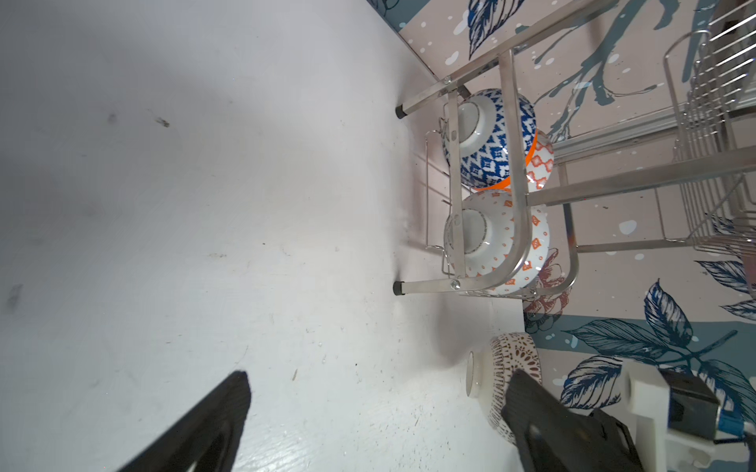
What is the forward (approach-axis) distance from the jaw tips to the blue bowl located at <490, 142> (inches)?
approx. 9.5 inches

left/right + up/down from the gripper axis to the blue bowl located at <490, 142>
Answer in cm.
13.0 centimetres right; 3.7 centimetres up

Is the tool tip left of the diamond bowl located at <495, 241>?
yes

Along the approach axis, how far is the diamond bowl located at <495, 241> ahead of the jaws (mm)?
approx. 167 millimetres

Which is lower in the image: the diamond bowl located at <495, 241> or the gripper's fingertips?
the gripper's fingertips

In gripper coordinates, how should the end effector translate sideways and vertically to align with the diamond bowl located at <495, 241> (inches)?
4.7 inches right; 1.5 inches down

